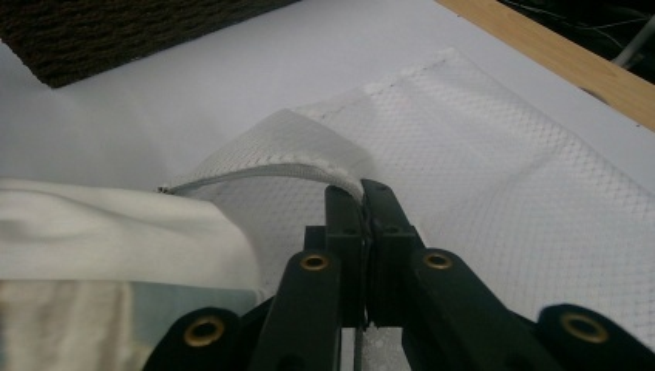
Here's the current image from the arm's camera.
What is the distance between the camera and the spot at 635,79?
Approximately 35.0 cm.
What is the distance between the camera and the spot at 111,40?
Approximately 29.2 cm.
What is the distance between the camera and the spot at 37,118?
Approximately 27.3 cm.
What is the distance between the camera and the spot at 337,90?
Approximately 30.0 cm.
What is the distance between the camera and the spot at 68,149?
Approximately 25.7 cm.
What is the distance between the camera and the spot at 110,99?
Approximately 28.7 cm.
